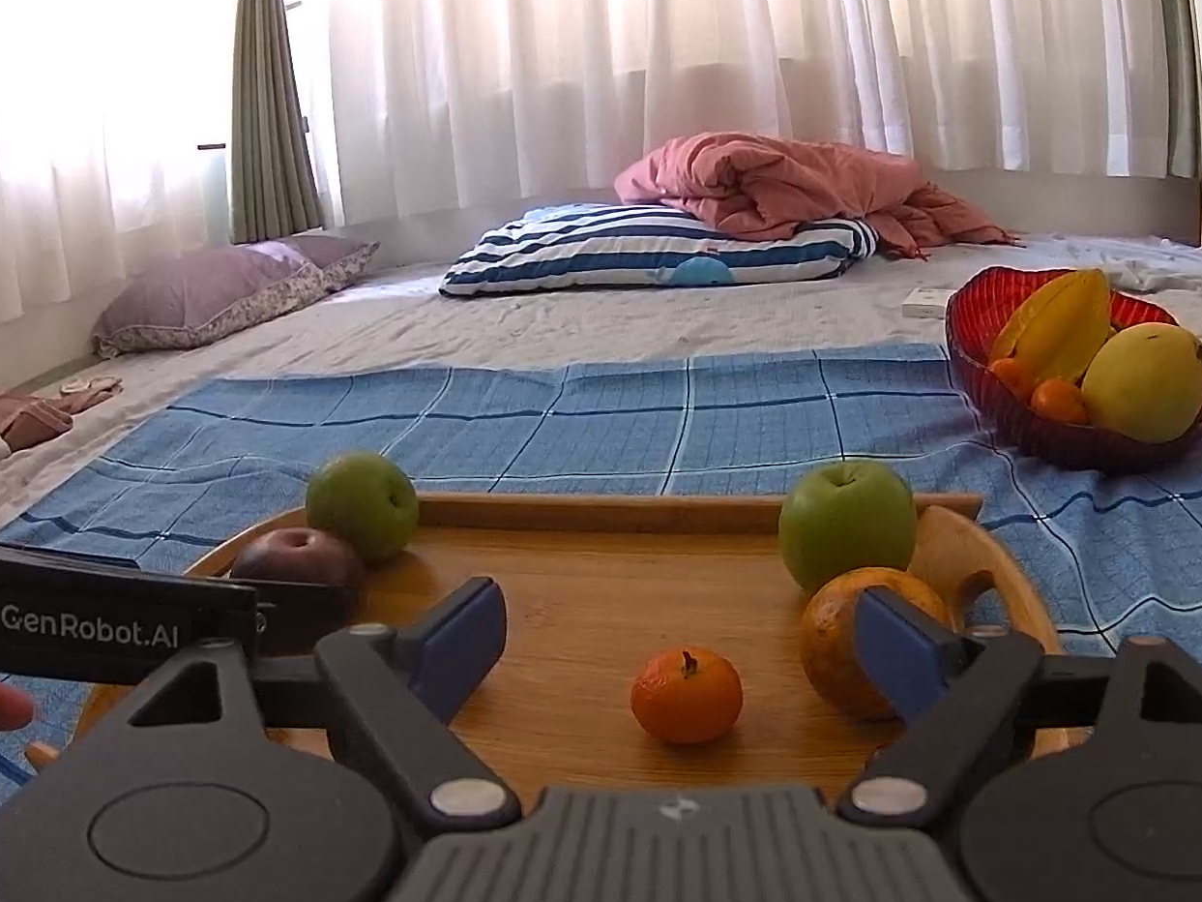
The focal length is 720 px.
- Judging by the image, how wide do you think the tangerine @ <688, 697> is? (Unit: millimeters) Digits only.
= 36
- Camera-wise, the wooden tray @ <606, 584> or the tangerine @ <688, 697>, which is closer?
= tangerine
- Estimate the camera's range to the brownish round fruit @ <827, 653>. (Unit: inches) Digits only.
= 8.5
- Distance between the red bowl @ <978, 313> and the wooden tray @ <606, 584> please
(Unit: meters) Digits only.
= 0.348
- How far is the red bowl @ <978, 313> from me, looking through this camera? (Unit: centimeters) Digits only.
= 50.2
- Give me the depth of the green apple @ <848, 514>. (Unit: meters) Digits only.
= 0.273
